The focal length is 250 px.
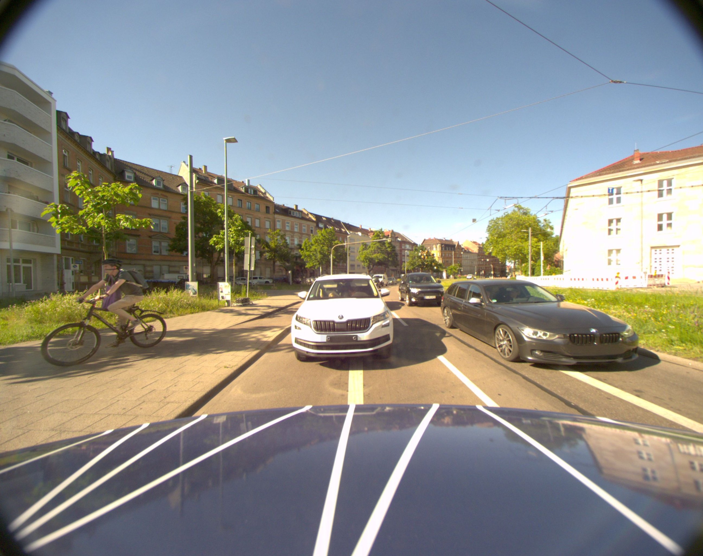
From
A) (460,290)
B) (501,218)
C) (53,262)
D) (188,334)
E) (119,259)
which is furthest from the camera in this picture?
(501,218)

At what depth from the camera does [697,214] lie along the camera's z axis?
81.0 ft

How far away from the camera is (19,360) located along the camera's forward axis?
468cm

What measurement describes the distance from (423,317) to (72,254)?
1421 inches

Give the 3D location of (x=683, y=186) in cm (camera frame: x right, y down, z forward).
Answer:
(3379, -962, 2522)

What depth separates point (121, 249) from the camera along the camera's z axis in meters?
36.0

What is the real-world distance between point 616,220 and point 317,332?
40.1m

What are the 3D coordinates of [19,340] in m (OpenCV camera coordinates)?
(-8.12, 1.46, 6.01)

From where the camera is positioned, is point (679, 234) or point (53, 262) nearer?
point (53, 262)

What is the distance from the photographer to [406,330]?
7645mm

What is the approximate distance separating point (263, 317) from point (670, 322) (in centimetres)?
1265

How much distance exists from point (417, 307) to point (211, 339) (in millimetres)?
9250

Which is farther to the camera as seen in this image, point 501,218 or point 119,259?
point 501,218

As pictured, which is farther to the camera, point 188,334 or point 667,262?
point 667,262

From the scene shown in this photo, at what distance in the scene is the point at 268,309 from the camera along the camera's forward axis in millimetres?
12603

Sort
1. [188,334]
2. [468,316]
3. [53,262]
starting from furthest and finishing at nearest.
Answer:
[53,262] > [188,334] > [468,316]

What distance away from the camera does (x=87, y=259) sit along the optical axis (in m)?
28.4

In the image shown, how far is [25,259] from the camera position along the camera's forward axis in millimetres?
22004

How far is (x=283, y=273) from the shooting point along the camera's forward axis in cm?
5866

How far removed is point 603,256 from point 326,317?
128ft

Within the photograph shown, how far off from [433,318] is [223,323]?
7799mm

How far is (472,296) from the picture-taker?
601 centimetres

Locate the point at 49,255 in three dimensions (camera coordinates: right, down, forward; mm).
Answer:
(-28755, -2381, 23418)
